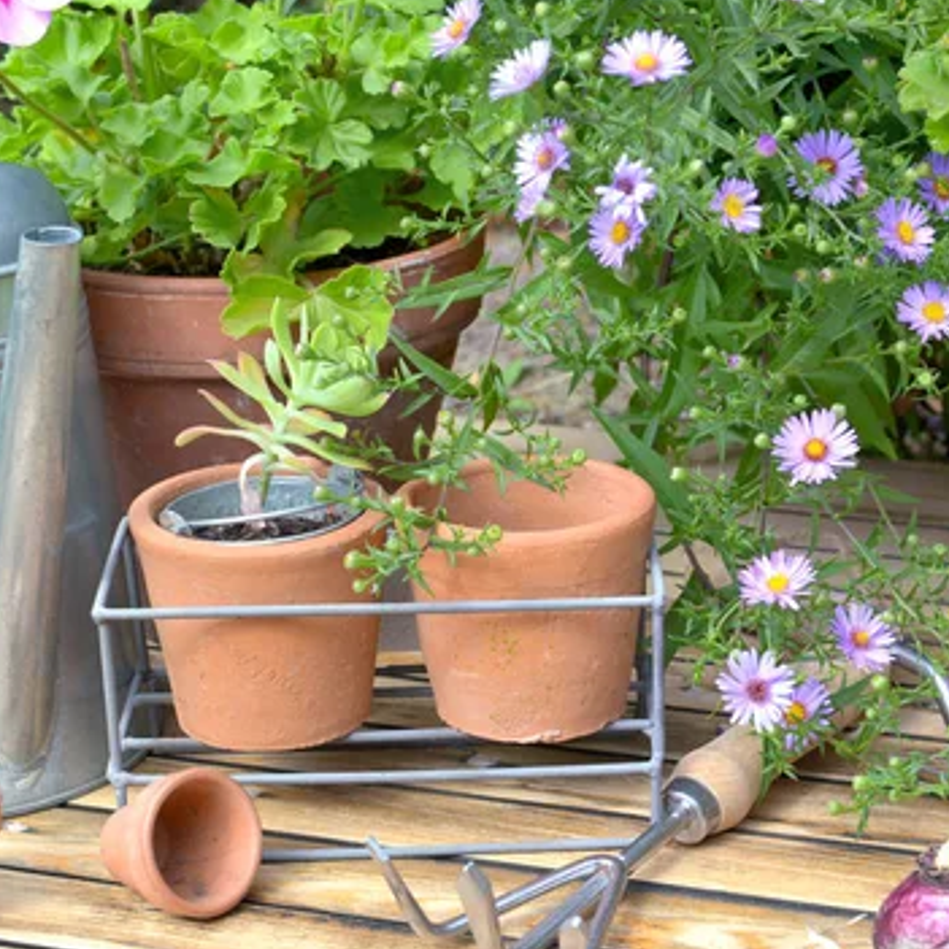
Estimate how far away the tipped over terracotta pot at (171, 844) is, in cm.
139.9
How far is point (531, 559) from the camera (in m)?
1.423
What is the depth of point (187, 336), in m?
1.527
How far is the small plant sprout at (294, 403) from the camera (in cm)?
141.6
